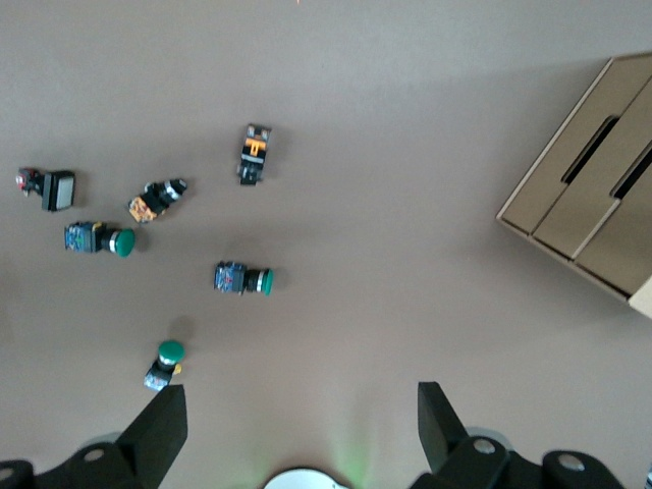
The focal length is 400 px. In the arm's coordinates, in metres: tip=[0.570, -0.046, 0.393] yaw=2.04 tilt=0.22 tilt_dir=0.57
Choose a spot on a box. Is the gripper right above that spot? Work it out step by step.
Box: pixel (581, 204)
Going straight down, the gripper lands at: (310, 193)
Offset right in the image: about 0.296 m
Offset up in the image: about 0.011 m, ignoring height (the point only appears below the landing spot because of the viewpoint)
Image right, in the arm's axes = (cos(yaw), sin(yaw)) = (cos(2.04), sin(2.04)) = (-0.452, 0.892)
Image up, in the arm's axes = (-sin(yaw), cos(yaw)) = (-0.892, -0.452)
Move = offset right * image right + offset up * image up = 0.296 * (-0.452, 0.892) + 0.011 * (-0.892, -0.452) = (-0.144, 0.259) m
Goal = tip + move = (0.570, -0.046) + (-0.144, 0.259) = (0.426, 0.213) m
Length of the move = sqrt((-0.144)^2 + 0.259^2) = 0.296 m
Lined up (within 0.02 m)? 0.296 >= 0.02, so no
